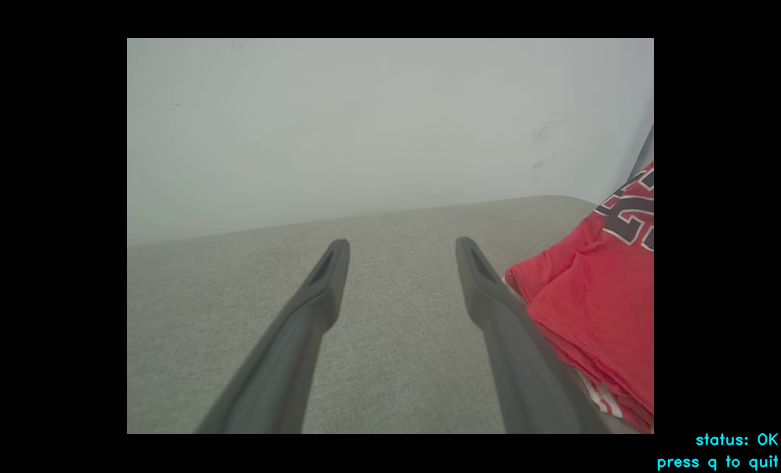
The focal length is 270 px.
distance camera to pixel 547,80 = 0.646 m
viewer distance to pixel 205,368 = 0.216 m
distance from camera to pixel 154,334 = 0.242 m
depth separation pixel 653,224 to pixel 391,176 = 0.398 m
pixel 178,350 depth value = 0.230 m
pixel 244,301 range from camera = 0.276 m
